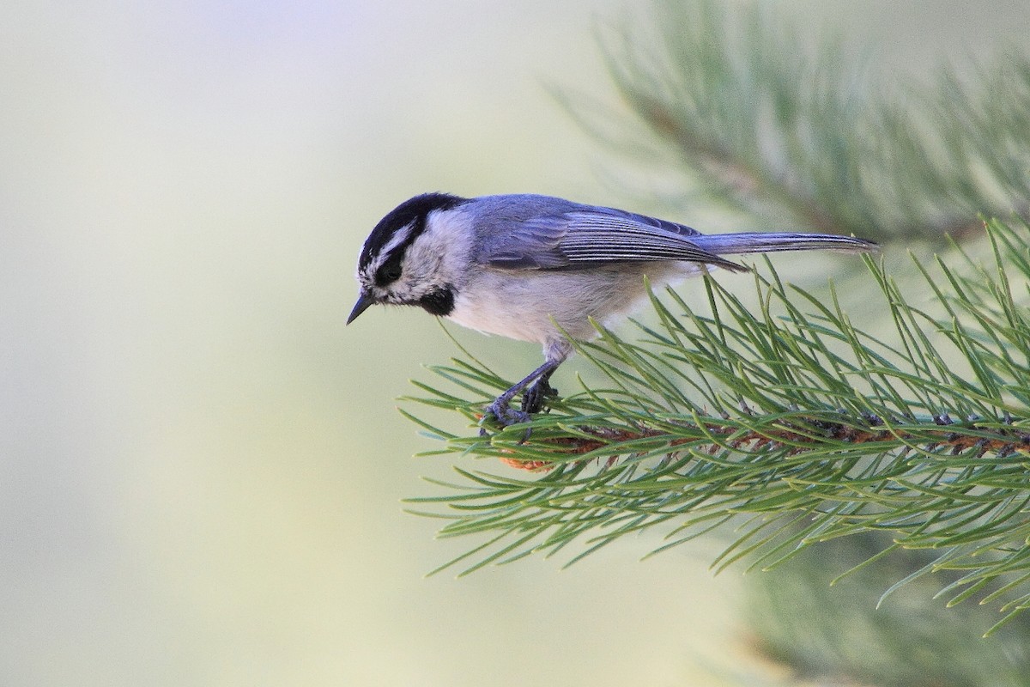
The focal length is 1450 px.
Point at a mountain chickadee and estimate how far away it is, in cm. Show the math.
Position in the image: (541, 268)
Opposite edges: (360, 276), (875, 247)
Size in pixels = √((875 - 360)² + (276 - 247)²) = 516 px
Actual size ≈ 12.4 cm
Distance from the camera = focal length · actual size / size in pixels = 1450 · 12.4 / 516 = 34.8 cm
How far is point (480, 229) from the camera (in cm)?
35.9
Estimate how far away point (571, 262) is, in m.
0.348
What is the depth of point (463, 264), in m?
0.352
